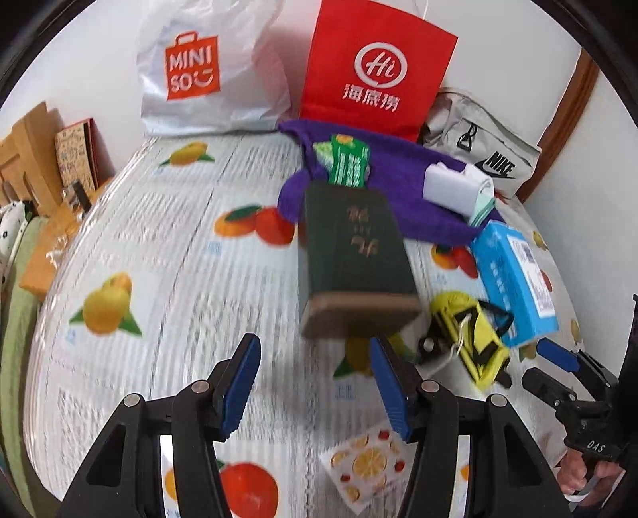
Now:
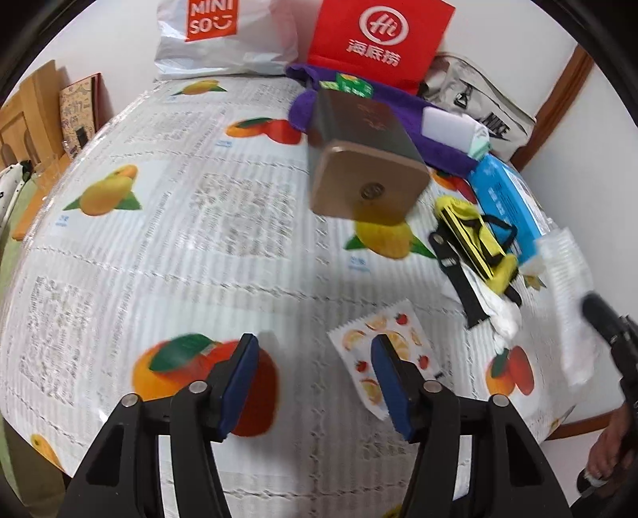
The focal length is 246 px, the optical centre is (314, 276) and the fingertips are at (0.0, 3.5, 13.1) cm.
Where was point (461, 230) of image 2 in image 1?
[453, 333]
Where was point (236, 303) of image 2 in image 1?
[239, 435]
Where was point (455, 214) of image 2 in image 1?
[450, 313]
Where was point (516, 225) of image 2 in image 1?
[514, 310]
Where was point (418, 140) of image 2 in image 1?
[418, 216]
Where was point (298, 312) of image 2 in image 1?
[291, 440]
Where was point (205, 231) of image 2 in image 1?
[205, 367]
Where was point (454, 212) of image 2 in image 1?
[449, 312]
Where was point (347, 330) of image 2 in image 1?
[333, 452]
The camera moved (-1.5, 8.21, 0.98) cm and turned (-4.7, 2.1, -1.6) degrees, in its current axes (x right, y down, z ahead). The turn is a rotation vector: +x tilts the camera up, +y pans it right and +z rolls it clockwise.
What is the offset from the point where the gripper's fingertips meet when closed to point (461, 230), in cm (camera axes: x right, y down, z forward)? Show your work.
Match in image 1: (453, 333)
Lens distortion: too large to triangulate
Depth ≈ 19.1 cm
Right of the camera ≈ 13.2 cm
Down from the camera ≈ -4.2 cm
Offset = (right, down, depth) - fingertips = (13.2, -4.2, 19.1) - (0.0, 3.5, 13.1) = (13.2, -7.7, 6.0) cm
Between the fingers? no
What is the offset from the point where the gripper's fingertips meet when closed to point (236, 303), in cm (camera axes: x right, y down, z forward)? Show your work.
Match in image 1: (239, 435)
Lens distortion: too large to triangulate
Depth ≈ 13.7 cm
Right of the camera ≈ -4.6 cm
Down from the camera ≈ 1.5 cm
Offset = (right, down, depth) - fingertips = (-4.6, 1.5, 13.7) - (0.0, 3.5, 13.1) = (-4.6, -2.0, 0.6) cm
Between the fingers? maybe
